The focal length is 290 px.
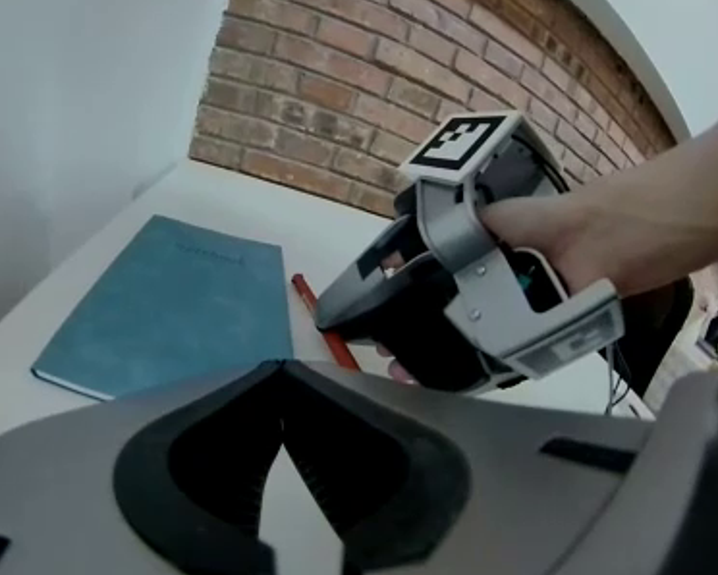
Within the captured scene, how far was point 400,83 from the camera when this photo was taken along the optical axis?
0.509 meters

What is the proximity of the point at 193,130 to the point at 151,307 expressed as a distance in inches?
17.67

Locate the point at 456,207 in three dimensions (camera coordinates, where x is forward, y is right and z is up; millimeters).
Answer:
(145, 50, 38)

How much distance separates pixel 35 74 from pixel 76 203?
0.197m

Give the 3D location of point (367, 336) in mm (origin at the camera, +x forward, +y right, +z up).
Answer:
(221, 7, -36)

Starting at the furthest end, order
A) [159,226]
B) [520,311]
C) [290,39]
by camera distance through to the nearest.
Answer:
1. [290,39]
2. [159,226]
3. [520,311]

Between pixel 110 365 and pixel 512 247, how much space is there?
8.44 inches

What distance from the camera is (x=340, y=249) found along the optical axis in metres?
0.420

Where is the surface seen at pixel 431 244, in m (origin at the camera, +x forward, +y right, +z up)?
(0.149, 0.036, 0.021)

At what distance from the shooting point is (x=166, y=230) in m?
0.242

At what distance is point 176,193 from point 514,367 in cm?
40.8

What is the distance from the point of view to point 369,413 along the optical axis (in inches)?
3.06

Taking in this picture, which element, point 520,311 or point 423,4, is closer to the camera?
point 520,311

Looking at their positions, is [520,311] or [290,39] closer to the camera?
[520,311]

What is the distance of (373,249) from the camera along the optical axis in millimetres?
193

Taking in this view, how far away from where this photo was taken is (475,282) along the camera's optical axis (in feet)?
0.466

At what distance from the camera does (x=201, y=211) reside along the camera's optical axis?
330 mm

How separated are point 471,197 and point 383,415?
0.111m

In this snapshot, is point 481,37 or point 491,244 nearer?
point 491,244

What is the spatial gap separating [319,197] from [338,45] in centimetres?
31.2

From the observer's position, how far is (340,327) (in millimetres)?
215

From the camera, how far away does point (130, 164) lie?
289mm

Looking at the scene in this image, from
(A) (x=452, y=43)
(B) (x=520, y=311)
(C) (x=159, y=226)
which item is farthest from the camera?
(A) (x=452, y=43)
